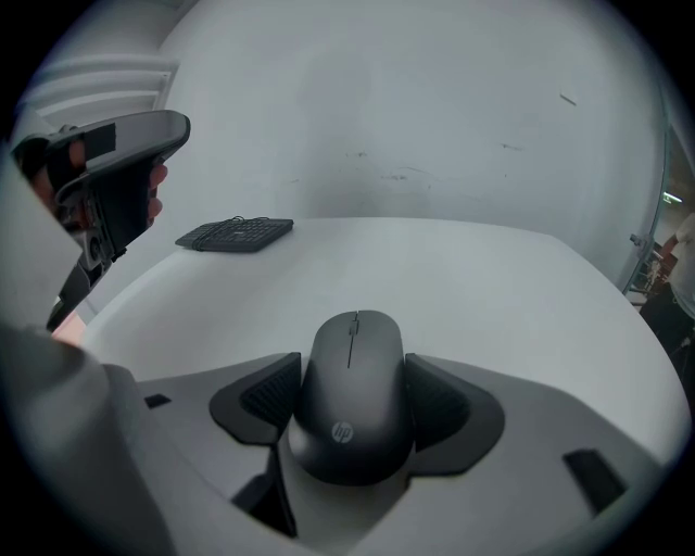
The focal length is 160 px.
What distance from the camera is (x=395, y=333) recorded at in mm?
104

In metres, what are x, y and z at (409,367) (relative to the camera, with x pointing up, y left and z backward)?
(-0.051, -0.034, -0.081)

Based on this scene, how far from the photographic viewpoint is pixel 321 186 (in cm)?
57.9

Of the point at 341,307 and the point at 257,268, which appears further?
the point at 257,268

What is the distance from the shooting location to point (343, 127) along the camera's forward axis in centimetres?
44.0

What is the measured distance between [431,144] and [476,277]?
467 mm

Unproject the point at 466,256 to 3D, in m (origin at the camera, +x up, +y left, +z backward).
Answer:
(0.033, -0.202, -0.247)

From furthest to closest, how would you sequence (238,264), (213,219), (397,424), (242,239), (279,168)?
(213,219)
(279,168)
(242,239)
(238,264)
(397,424)

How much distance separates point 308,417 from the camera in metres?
0.066

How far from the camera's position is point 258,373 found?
0.199ft

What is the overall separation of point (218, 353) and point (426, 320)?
0.732 ft

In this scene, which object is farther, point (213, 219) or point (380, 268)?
point (213, 219)

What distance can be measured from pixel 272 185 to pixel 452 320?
2.564 feet

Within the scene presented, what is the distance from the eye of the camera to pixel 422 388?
0.068 metres

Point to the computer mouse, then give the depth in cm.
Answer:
(348, 428), 5.8 cm

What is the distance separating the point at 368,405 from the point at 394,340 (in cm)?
4.4

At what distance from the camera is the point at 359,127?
0.429 metres

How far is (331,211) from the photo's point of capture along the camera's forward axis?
62.5 cm
